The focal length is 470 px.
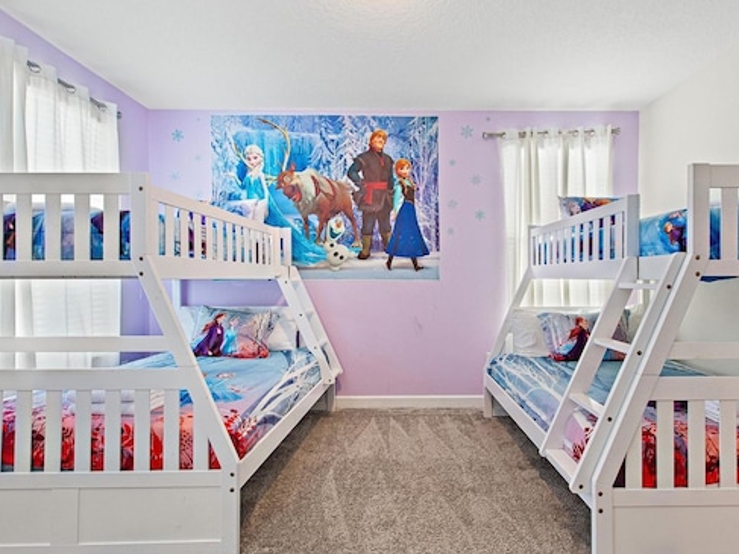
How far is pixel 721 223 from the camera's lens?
1.35 meters

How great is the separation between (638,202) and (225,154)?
2767 mm

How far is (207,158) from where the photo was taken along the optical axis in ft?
11.4

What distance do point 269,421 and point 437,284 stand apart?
67.6 inches

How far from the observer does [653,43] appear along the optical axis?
7.67 ft

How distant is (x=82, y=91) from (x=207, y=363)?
1657mm

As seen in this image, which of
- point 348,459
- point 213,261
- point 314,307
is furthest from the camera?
point 314,307

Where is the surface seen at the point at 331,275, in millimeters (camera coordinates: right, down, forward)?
(-266, -12, 3430)

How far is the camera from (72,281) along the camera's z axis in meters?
2.55

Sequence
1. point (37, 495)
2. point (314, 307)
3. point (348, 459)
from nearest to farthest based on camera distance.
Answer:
point (37, 495)
point (348, 459)
point (314, 307)

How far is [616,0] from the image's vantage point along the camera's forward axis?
6.54 feet

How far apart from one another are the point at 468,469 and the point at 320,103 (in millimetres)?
2529

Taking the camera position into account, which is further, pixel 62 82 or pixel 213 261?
pixel 62 82

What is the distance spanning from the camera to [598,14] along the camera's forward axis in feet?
6.89

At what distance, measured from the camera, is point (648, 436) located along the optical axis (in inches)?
57.6

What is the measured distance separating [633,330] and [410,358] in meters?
1.51

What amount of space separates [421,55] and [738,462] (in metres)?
2.30

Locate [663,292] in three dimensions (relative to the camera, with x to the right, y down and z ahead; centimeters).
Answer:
(92, 5, 140)

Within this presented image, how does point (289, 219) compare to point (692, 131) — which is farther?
point (289, 219)

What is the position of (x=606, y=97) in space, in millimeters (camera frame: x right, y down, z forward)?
(1606, -1214, 3064)

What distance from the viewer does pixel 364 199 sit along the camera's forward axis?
3.39m

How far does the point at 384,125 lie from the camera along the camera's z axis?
3386 millimetres
